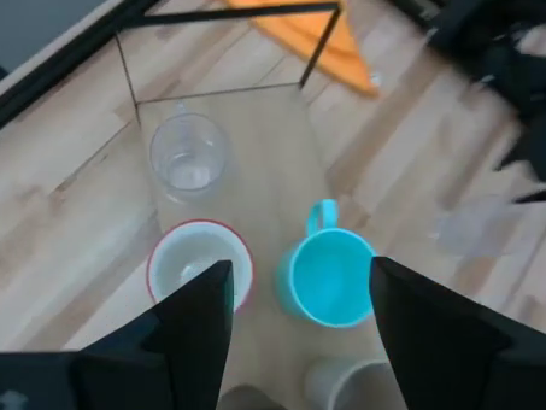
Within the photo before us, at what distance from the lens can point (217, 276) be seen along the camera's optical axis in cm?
9.2

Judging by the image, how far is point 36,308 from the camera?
1.334 ft

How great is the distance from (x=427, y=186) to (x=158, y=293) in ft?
1.314

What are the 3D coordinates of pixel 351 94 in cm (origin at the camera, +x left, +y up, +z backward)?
(-11.0, 15.6, -55.4)

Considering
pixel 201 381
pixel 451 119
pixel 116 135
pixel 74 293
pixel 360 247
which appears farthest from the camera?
pixel 451 119

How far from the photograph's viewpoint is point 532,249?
0.556 metres

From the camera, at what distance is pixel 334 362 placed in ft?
1.255

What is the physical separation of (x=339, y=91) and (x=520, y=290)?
0.369 metres

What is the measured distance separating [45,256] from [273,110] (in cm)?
30.8

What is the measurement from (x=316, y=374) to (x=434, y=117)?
400mm

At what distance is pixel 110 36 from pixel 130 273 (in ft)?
0.991

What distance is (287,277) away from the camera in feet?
1.139

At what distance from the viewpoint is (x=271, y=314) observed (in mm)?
414

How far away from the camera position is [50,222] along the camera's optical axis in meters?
0.430

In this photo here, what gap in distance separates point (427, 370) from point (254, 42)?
536 mm

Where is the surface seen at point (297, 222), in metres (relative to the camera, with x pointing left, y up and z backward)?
(-0.027, -0.020, -0.445)

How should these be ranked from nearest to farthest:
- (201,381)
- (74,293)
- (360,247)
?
(201,381)
(360,247)
(74,293)

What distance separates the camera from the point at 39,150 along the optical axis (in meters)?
0.446

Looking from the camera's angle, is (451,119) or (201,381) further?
(451,119)

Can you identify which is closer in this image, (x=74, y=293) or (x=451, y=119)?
(x=74, y=293)

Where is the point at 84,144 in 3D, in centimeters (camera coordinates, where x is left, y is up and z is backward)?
(22.4, 7.2, -45.8)

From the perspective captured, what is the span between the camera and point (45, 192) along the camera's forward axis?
43.6 centimetres

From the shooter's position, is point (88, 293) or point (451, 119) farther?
point (451, 119)
